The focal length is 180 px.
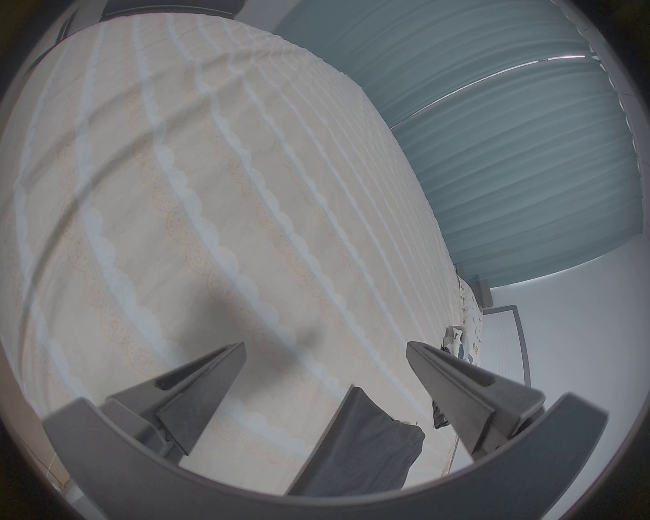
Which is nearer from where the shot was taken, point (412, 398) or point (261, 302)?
point (261, 302)

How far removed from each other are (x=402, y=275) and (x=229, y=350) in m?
0.370

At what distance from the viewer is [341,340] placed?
200 mm

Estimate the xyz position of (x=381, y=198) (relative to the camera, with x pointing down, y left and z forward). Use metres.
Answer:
(-0.147, -0.137, 0.397)

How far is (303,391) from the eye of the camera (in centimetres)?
14.8

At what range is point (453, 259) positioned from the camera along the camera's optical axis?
1.452m

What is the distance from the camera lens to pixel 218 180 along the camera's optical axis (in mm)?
141

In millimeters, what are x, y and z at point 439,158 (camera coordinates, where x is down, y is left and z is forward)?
(-772, -873, 1068)

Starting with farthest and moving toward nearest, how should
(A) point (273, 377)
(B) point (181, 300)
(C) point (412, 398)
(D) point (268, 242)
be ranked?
1. (C) point (412, 398)
2. (D) point (268, 242)
3. (A) point (273, 377)
4. (B) point (181, 300)

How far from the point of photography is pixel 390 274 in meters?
0.327

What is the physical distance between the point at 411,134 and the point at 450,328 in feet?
4.371

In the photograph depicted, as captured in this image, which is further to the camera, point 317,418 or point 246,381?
point 317,418

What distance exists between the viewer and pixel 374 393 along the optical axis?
0.217 meters

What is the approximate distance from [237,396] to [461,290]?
4.738 feet

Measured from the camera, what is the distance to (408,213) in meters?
0.539

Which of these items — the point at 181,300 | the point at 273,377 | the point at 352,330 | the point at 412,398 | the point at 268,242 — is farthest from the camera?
the point at 412,398

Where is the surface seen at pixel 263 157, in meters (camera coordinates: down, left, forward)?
(-0.121, 0.072, 0.183)

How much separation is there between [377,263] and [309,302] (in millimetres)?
167

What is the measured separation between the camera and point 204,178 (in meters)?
0.131

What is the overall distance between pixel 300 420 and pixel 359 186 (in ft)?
1.221

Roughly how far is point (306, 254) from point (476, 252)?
1.777 metres

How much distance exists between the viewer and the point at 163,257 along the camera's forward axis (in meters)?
0.099
